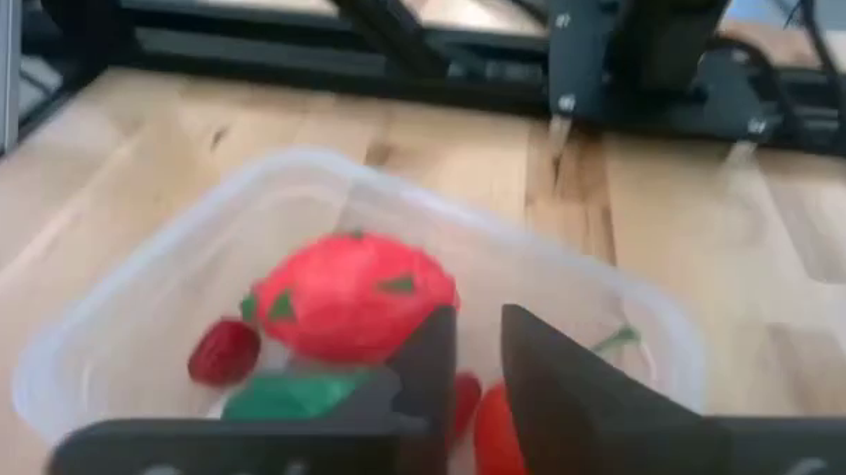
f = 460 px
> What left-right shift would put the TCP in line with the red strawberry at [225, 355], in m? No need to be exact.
That's 0.09 m left.
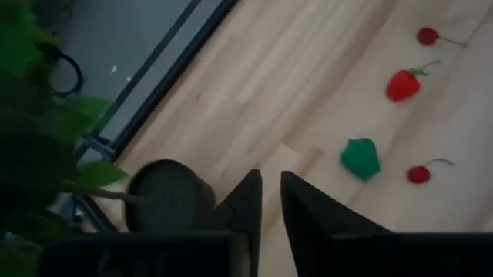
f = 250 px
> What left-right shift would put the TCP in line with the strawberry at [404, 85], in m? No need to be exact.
That's 0.21 m right.
